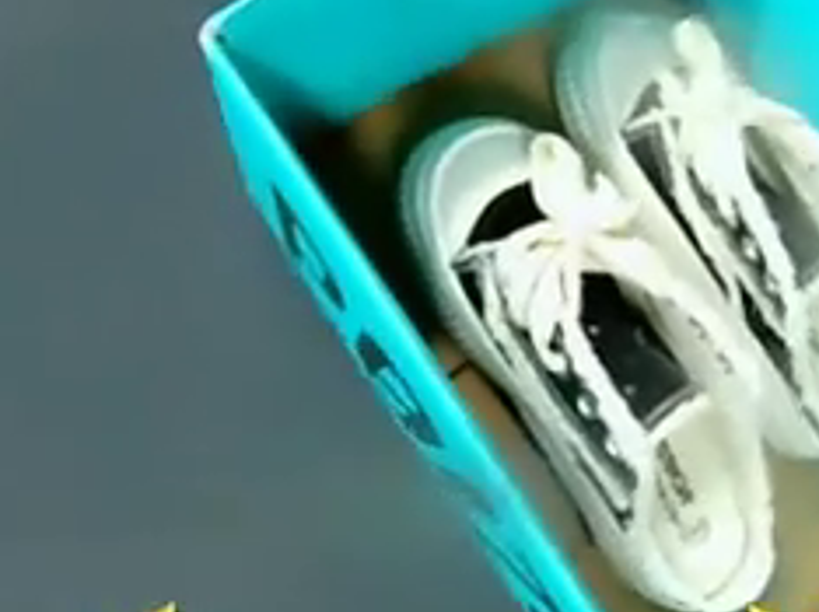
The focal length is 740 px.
Operator: How wide do my fingers need to spread to hold the shoe at (624, 368) in inches?
Robot: 3.6 inches.
